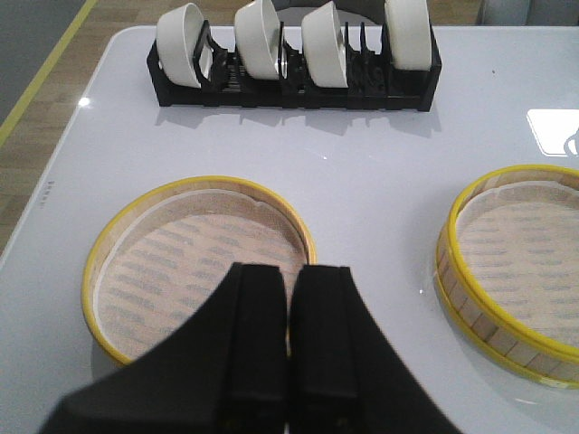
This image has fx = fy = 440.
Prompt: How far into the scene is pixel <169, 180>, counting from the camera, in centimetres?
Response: 58.1 centimetres.

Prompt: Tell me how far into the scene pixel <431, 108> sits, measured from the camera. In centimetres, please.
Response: 65.4 centimetres.

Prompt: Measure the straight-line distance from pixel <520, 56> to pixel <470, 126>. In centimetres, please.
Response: 20.3 centimetres.

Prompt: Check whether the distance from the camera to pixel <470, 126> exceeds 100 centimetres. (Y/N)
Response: N.

